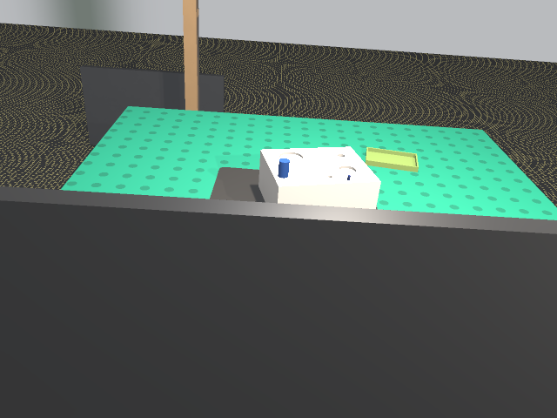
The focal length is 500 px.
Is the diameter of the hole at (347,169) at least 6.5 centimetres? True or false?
false
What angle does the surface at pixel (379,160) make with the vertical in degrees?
84
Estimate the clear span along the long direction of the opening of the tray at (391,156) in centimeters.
11.0
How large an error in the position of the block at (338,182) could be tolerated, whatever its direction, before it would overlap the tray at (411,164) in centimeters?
10.6
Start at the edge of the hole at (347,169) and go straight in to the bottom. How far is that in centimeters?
0.5
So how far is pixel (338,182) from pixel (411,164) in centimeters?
34.4
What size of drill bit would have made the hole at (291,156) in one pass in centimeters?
4.5
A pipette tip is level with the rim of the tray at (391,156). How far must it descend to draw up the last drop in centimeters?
0.9
